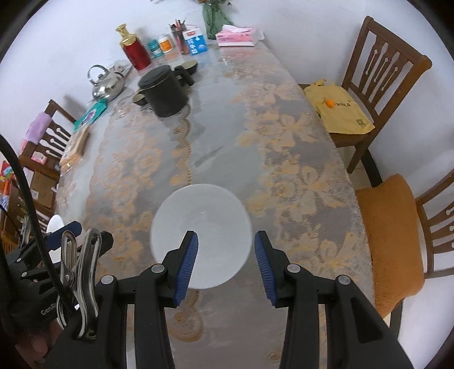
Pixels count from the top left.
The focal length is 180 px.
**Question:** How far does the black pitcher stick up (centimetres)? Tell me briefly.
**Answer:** It's 10.7 centimetres tall.

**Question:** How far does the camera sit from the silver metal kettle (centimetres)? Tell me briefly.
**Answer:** Looks like 45.3 centimetres.

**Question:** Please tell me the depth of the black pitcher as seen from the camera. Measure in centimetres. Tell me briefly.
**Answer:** I'd estimate 29.7 centimetres.

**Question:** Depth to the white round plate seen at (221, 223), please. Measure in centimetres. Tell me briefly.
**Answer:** Roughly 22.2 centimetres from the viewpoint.

